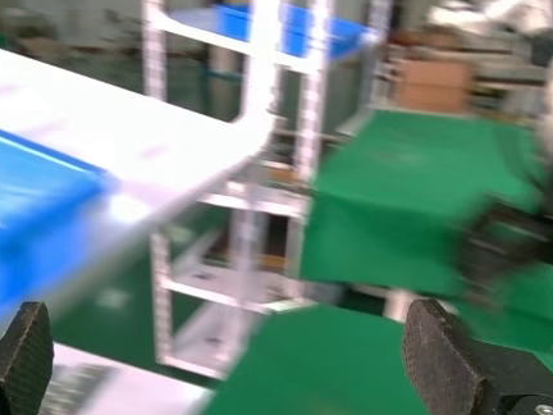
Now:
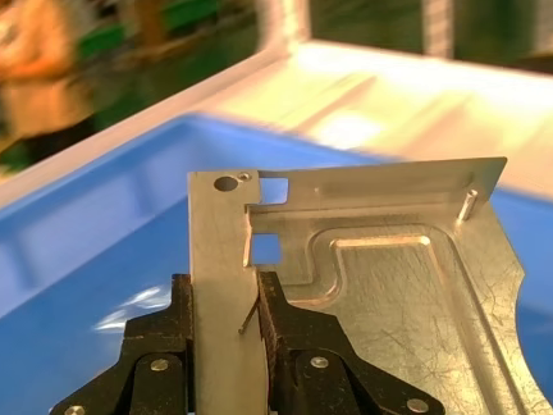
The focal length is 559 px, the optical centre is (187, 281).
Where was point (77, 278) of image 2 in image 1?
out of view
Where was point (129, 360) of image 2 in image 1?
on the gripper
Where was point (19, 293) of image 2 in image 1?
out of view
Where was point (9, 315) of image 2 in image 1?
out of view
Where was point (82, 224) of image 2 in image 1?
out of view
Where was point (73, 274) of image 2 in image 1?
out of view
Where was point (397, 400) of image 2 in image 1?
on the gripper
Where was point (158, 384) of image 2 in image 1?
on the gripper
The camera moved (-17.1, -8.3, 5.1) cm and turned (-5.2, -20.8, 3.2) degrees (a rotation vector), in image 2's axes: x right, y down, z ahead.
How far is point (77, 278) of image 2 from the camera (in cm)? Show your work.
Same point in image 1: out of view, so can't triangulate
Estimated depth ≈ 43.2 cm
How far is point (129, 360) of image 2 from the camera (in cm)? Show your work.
Same point in image 1: it moves with the camera, so can't triangulate
Estimated depth ≈ 12.4 cm
